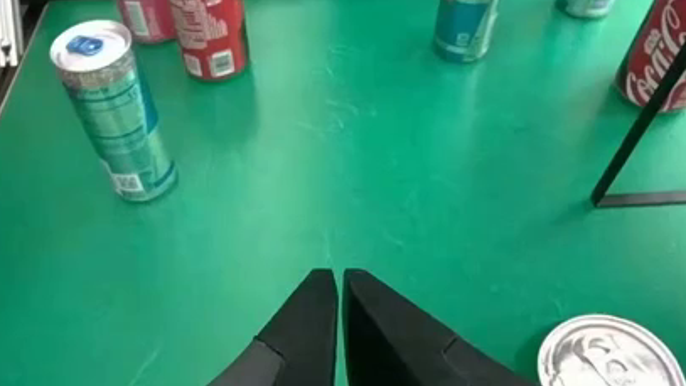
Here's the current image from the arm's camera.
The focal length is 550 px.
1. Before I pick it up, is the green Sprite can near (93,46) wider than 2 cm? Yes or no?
Yes
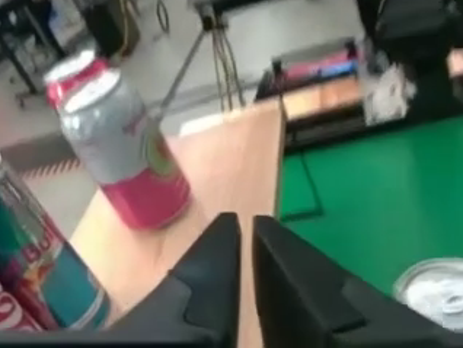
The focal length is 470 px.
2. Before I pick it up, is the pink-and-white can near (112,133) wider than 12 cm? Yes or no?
No
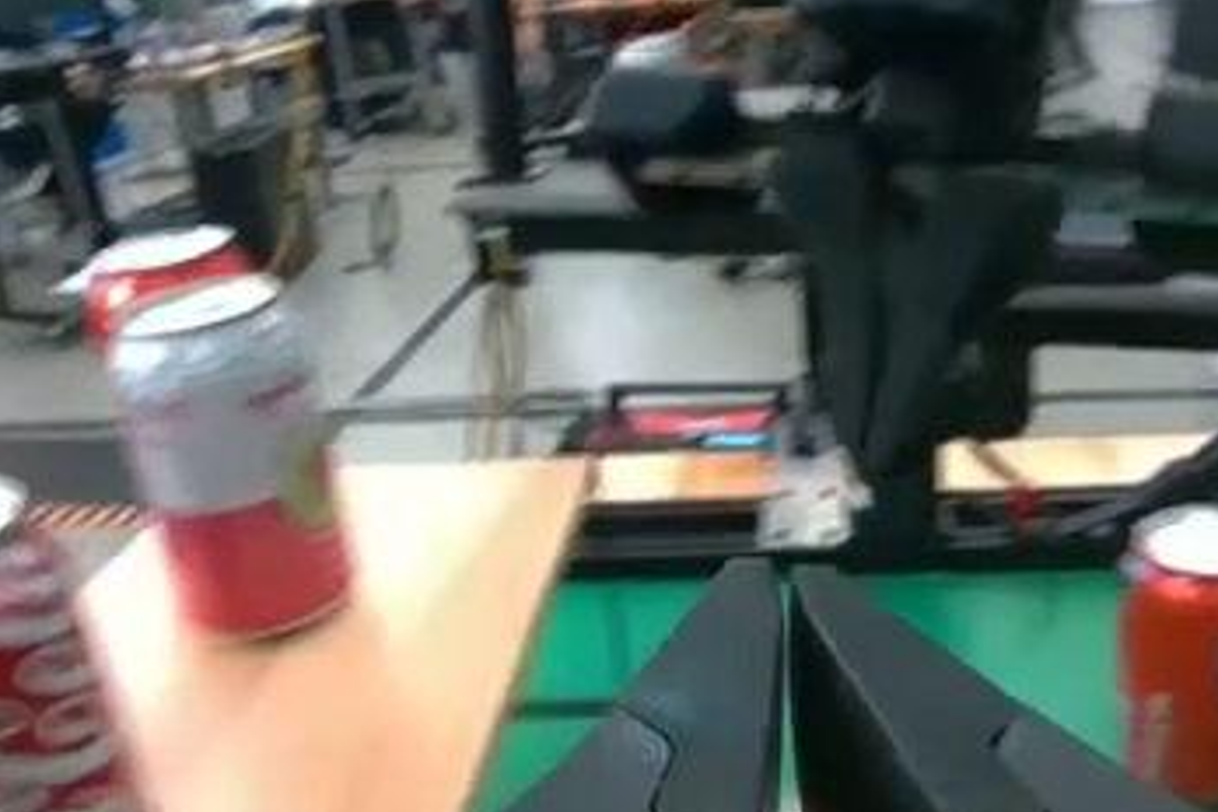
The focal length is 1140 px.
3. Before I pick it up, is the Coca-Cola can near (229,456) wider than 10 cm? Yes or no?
No
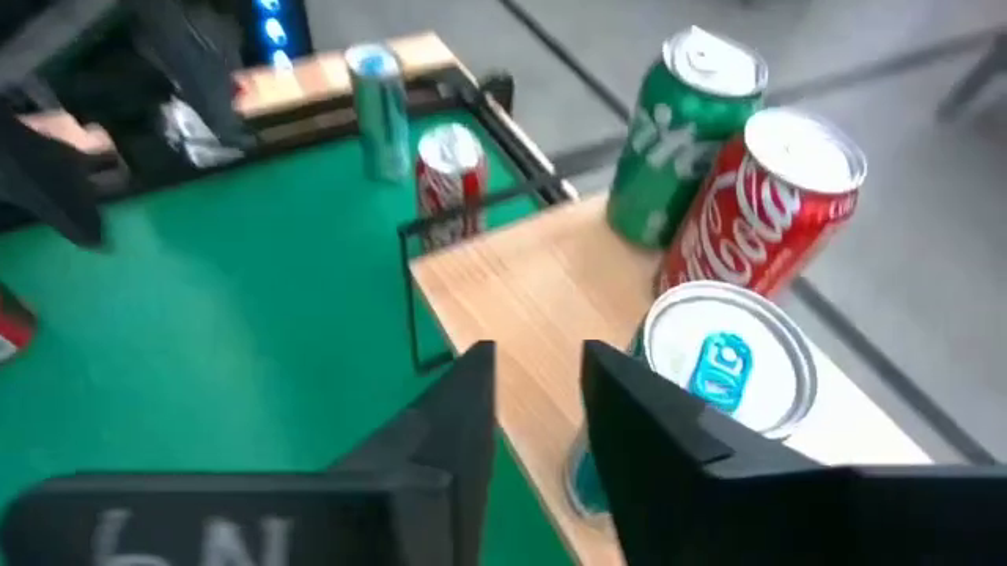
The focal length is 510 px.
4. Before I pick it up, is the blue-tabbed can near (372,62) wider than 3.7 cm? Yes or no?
Yes
